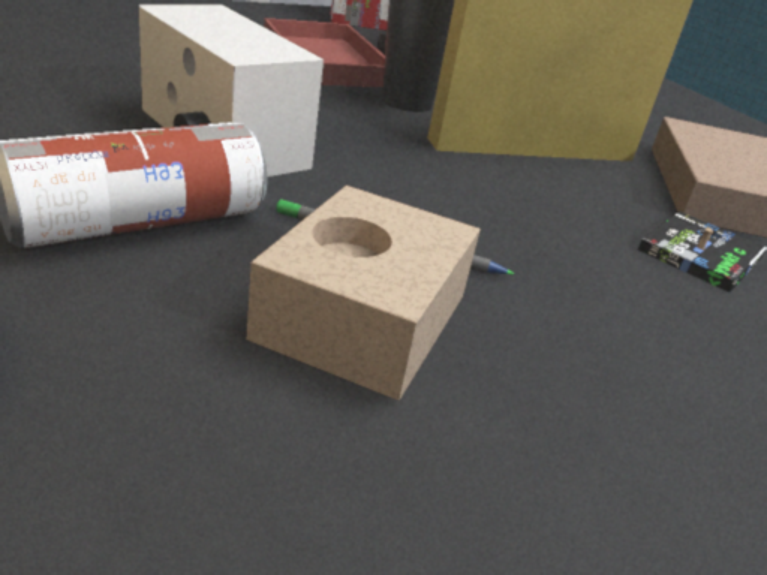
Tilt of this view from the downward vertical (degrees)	57°
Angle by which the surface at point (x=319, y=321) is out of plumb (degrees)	0°
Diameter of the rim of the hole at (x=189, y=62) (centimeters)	1.8 cm
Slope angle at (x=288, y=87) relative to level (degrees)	90°
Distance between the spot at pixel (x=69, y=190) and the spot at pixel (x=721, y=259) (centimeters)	38.8 cm
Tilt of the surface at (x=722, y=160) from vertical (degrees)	90°
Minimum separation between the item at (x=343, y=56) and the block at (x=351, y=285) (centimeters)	29.8 cm
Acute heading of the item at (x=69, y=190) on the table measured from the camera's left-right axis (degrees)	34°
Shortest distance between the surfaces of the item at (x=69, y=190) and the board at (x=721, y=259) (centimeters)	24.6 cm
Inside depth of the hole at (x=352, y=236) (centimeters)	1.5 cm
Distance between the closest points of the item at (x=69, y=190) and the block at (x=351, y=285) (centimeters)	4.8 cm
